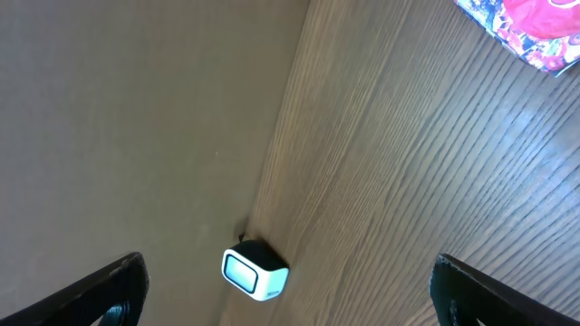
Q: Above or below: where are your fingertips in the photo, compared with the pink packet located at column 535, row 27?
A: Below
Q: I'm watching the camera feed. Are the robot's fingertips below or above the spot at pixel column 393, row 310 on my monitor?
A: Above
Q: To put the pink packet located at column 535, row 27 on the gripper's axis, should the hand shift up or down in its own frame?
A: Up
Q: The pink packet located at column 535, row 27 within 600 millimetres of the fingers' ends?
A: Yep
